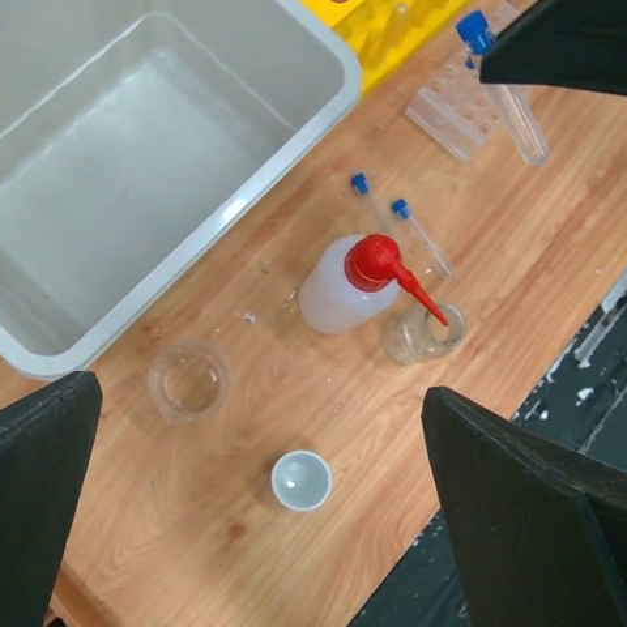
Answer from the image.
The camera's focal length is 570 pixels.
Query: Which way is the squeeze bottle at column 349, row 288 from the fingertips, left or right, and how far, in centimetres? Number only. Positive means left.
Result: -5.6
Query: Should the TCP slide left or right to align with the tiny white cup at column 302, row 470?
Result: right
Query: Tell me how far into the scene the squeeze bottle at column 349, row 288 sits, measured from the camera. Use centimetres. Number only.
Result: 37.5
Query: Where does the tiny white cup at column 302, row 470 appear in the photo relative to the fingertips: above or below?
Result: below
